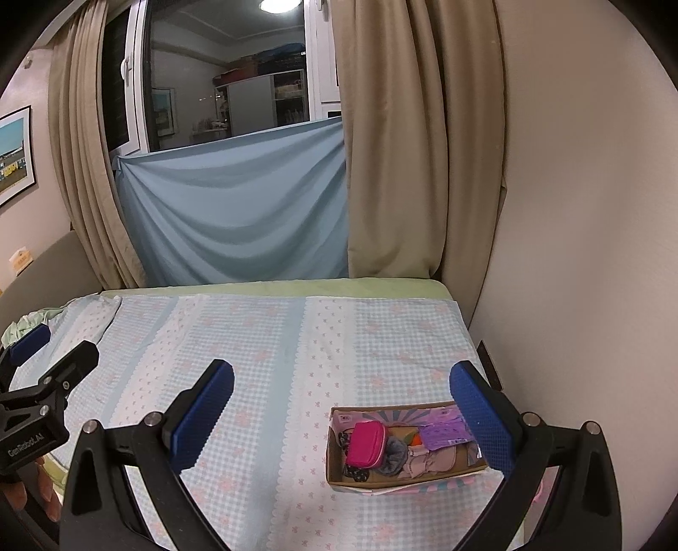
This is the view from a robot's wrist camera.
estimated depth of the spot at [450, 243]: 93 cm
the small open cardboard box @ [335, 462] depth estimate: 43 cm
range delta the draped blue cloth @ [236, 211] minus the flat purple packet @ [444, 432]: 62 cm
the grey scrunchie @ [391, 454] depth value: 43 cm
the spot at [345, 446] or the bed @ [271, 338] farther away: the bed @ [271, 338]
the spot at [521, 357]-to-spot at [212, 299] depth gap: 29 cm
